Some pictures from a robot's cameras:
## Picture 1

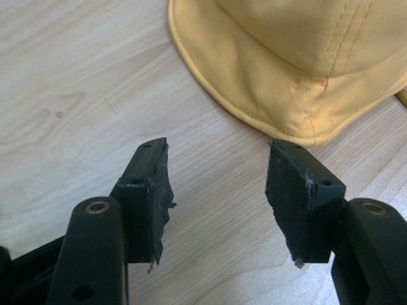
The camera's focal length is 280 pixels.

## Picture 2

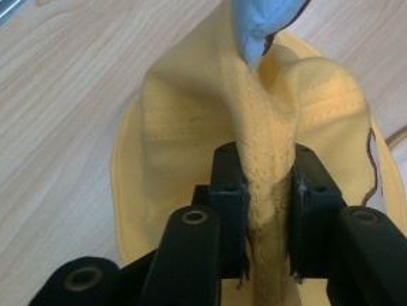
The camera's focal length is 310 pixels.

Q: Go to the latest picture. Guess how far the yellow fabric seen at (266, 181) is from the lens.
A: ~86 millimetres
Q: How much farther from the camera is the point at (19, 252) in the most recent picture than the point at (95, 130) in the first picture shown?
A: 46 millimetres
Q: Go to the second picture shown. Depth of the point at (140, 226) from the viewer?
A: ~204 millimetres
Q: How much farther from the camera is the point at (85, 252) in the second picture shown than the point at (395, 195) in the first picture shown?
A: 48 millimetres
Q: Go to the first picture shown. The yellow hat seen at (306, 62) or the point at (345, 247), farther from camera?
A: the yellow hat seen at (306, 62)
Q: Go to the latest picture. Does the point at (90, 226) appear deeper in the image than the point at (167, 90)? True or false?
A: true
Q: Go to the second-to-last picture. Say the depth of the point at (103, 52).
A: ~199 millimetres
